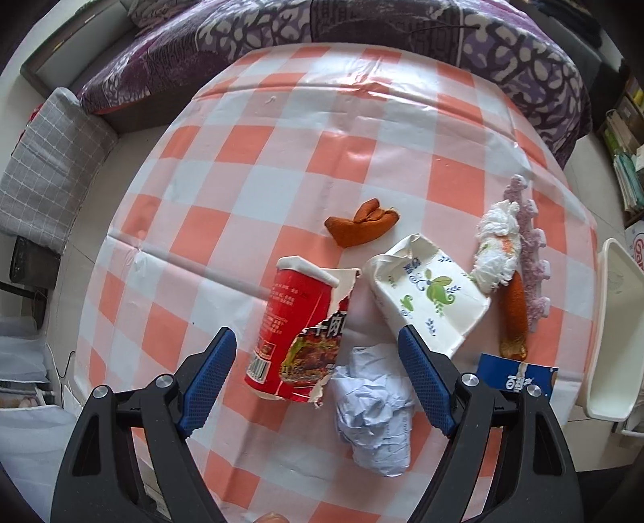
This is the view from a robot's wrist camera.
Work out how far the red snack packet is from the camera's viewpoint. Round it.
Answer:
roughly 13 cm
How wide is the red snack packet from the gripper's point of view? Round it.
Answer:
roughly 5 cm
